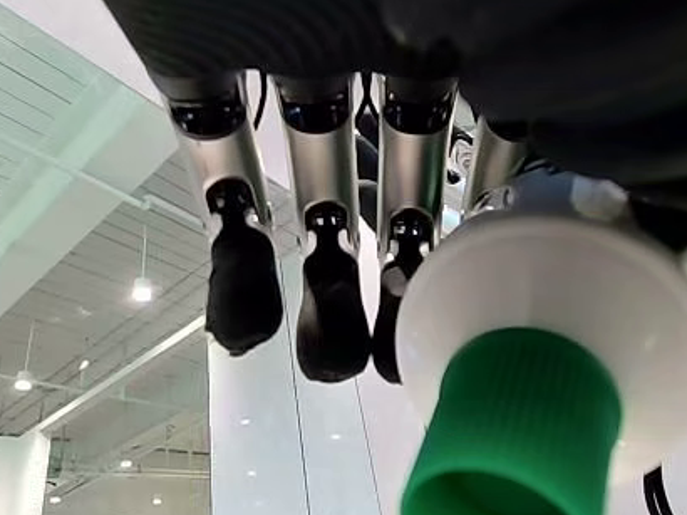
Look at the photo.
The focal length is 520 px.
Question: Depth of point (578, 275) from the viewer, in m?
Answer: 0.083 metres

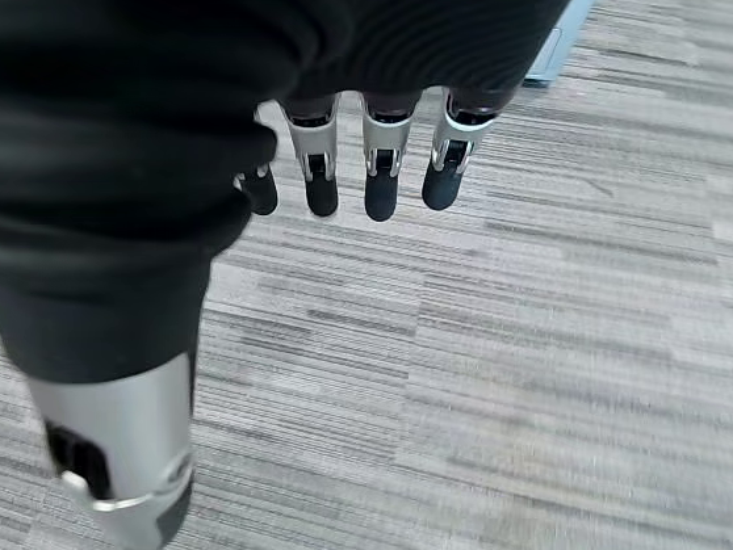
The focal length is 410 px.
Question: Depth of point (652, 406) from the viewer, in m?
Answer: 0.594 metres

